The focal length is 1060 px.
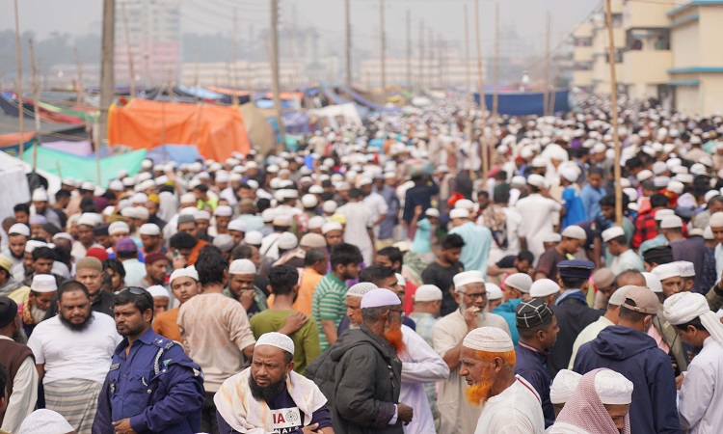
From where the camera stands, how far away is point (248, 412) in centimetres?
456

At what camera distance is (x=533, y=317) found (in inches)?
205

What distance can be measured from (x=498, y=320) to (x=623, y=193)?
5.59 metres

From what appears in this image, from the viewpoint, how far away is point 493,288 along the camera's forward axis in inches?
287

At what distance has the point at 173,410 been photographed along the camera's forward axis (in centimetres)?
500

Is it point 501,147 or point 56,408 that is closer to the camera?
point 56,408

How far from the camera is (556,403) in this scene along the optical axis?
451 centimetres

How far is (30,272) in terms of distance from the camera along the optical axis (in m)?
8.53

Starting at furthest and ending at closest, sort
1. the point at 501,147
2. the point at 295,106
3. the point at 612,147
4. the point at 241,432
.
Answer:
the point at 295,106
the point at 501,147
the point at 612,147
the point at 241,432

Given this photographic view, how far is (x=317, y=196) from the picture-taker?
564 inches

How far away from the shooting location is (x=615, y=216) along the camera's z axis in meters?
10.8

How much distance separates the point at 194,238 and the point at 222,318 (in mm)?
3068

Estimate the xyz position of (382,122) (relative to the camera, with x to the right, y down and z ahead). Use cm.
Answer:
(99, -451, 5066)

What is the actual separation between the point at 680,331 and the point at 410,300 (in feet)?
9.73

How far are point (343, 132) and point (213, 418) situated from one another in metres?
29.0

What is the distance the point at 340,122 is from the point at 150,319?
39357 millimetres

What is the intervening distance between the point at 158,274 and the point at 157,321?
1950 mm

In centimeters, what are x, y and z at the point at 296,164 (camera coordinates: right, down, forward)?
(-126, -102, 2041)

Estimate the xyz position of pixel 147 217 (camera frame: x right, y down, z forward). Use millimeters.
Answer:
(-2288, 5, 11258)

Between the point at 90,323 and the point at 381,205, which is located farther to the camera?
the point at 381,205

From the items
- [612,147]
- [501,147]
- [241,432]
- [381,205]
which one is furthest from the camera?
[501,147]

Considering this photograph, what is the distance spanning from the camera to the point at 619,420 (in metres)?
4.10

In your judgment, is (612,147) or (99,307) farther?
(612,147)
